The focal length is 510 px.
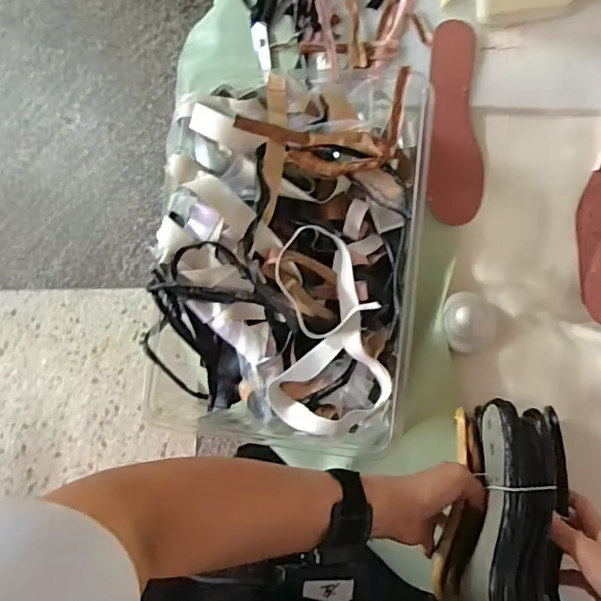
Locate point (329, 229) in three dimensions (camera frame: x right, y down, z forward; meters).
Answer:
(0.033, -0.078, 0.552)

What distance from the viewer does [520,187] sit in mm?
547

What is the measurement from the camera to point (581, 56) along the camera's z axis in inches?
21.31

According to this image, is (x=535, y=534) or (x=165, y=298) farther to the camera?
(x=165, y=298)

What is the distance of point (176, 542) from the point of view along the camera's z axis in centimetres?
32.6

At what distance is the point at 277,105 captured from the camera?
521 millimetres

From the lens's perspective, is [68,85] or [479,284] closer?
[479,284]

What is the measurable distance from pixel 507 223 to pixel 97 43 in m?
1.443

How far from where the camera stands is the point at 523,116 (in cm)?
55.1

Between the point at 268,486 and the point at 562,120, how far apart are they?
496 mm

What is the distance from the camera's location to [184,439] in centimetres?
135.7

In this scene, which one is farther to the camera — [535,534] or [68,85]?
[68,85]

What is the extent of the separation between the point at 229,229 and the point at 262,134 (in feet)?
0.334

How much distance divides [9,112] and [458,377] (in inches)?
61.81

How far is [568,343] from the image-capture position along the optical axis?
0.511 meters

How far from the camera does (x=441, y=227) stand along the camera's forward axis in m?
0.559

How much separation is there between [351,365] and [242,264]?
5.99 inches

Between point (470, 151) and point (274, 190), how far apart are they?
0.762ft

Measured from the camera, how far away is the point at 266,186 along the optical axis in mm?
514

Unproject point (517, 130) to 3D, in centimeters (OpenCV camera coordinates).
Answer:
(25.0, -19.5, 55.3)

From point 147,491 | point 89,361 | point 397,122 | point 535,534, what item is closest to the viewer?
point 147,491

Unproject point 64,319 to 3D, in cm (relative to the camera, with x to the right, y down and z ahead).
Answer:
(-62.9, 4.8, 145.8)

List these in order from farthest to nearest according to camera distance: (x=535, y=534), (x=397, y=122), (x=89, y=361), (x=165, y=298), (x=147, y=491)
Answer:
(x=89, y=361), (x=165, y=298), (x=397, y=122), (x=535, y=534), (x=147, y=491)
